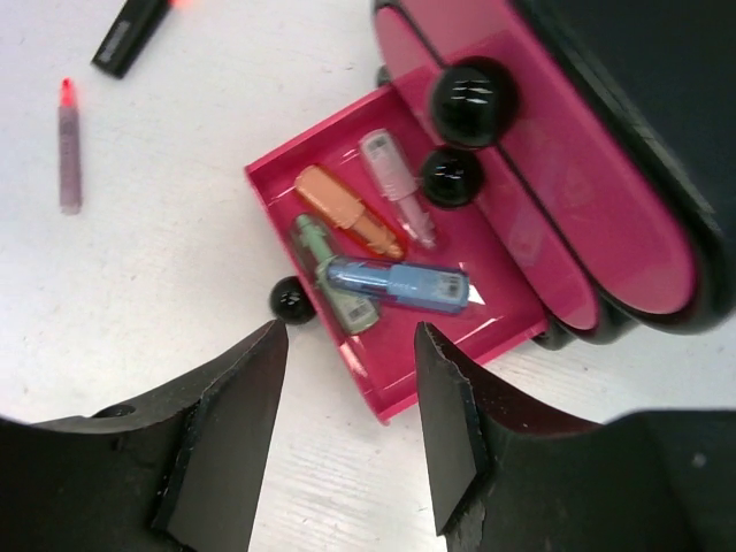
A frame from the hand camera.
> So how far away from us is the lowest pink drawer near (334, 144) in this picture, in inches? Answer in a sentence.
Looking through the camera, the lowest pink drawer near (334, 144) is about 11.5in away.
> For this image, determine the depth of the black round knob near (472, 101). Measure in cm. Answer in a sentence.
From the lens, the black round knob near (472, 101) is about 14.3cm away.
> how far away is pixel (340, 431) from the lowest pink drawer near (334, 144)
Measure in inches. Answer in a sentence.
Pixel (340, 431) lies at a distance from the lowest pink drawer near (334, 144) of about 7.2in.
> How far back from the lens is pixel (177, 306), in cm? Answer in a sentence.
The distance from the camera to pixel (177, 306) is 30.0cm.
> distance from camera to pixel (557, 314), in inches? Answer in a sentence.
From the lens, pixel (557, 314) is about 8.4in away.
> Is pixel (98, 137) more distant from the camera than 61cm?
No.
